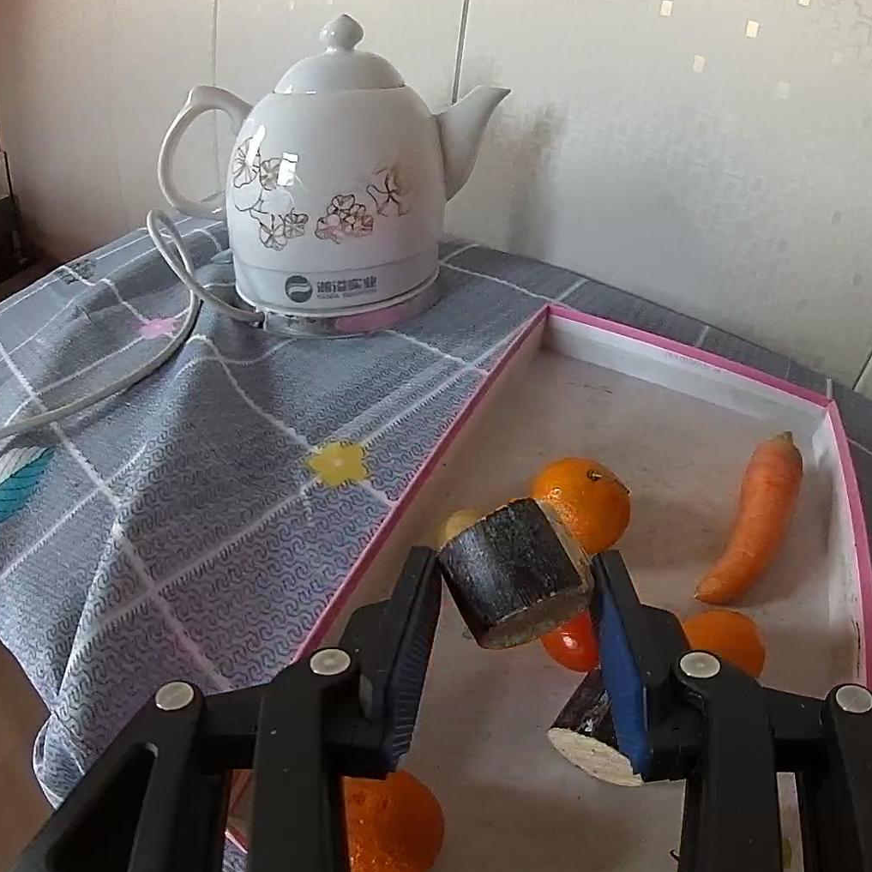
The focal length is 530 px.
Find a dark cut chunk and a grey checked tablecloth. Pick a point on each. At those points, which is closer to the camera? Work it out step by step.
Dark cut chunk: pixel (513, 573), depth ≈ 10.1 cm
Grey checked tablecloth: pixel (174, 444), depth ≈ 19.1 cm
Compare the depths: 10.1 < 19.1
Closer to the camera: dark cut chunk
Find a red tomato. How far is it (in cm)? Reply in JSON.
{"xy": [573, 646], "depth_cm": 16.0}
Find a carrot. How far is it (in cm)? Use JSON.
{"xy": [753, 521], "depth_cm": 20.8}
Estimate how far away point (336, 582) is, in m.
0.185
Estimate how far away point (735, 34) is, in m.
0.265
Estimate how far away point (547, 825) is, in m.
0.126
